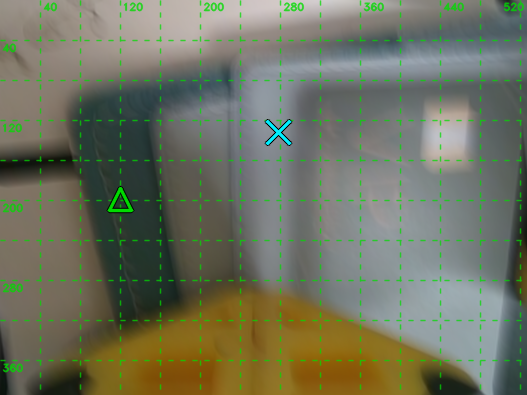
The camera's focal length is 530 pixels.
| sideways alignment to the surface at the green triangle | Left: 2 cm |
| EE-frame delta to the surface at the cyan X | Right: 0 cm, up: 3 cm and forward: 1 cm |
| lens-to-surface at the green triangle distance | 8 cm |
